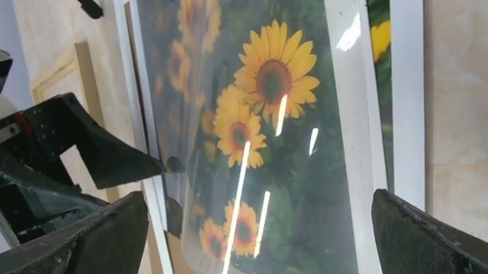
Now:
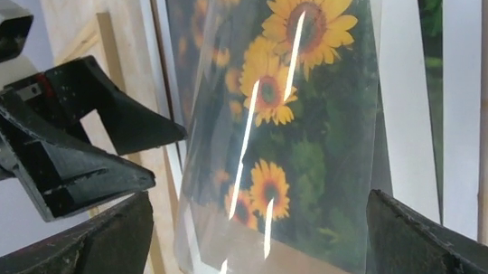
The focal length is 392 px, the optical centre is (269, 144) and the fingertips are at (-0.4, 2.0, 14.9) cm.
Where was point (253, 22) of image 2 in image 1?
[226, 71]
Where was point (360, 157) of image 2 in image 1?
[324, 205]
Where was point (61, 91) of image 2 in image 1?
[40, 130]
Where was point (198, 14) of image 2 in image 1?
[174, 57]
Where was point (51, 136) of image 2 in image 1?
[26, 178]
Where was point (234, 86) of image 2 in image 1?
[208, 128]
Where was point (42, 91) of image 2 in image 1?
[21, 130]
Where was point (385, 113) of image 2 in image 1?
[346, 168]
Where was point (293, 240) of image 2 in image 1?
out of view
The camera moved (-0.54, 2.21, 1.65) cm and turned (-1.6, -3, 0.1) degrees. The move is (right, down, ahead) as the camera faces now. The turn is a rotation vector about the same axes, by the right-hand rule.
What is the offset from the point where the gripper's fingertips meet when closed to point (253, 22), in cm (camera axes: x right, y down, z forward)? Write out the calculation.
Same point in image 1: (226, 71)
Lens distortion: small
With the camera's turn undone = (226, 71) rotated by (1.6, 3, -0.1) degrees = (246, 60)
Shift in y = 60 − 22 = 38 px
Pixels from centre = 60 − 144 = -84 px
Depth = (focal length × move down − pixels from centre × move ahead) / shift = (392 × 2.21 − (-84) × 1.65) / 38 = (866.32 − (-138.6)) / 38 = 1004.92 / 38 = 26.4 cm
Right of the camera = (x − centre x) × depth / focal length = (253 − 269) × 26.4 / 392 = -1.1 cm
Down from the camera = (y − centre y) × depth / focal length = (22 − 144) × 26.4 / 392 = -8.2 cm
Offset = (right, down, depth) − fingertips = (-1.1, -8.2, 26.4) − (-0.4, 2.0, 14.9) = (-0.7, -10.2, 11.5) cm
Is that point where the fingertips would close? no
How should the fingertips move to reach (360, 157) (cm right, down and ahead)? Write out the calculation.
Same point in image 1: (324, 205)
Lens distortion: small
With the camera's turn undone = (324, 205) rotated by (1.6, 3, -0.1) degrees = (345, 194)
Shift in y = 194 − 157 = 37 px
Pixels from centre = 194 − 144 = 50 px
Depth = (focal length × move down − pixels from centre × move ahead) / shift = (392 × 2.21 − 50 × 1.65) / 37 = (866.32 − 82.5) / 37 = 783.82 / 37 = 21.2 cm
Right of the camera = (x − centre x) × depth / focal length = (360 − 269) × 21.2 / 392 = 4.9 cm
Down from the camera = (y − centre y) × depth / focal length = (157 − 144) × 21.2 / 392 = 0.7 cm
Offset = (right, down, depth) − fingertips = (4.9, 0.7, 21.2) − (-0.4, 2.0, 14.9) = (5.3, -1.3, 6.3) cm
Is that point where the fingertips would close? no
